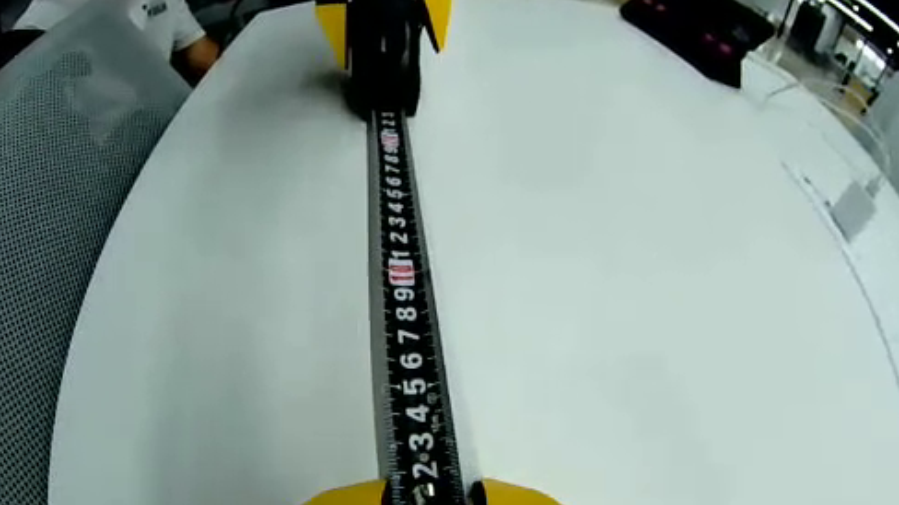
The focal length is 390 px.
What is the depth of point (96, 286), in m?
0.17
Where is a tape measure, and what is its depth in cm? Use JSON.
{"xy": [419, 446], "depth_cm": 12.3}
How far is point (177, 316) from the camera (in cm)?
16.3
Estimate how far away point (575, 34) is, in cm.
35.5
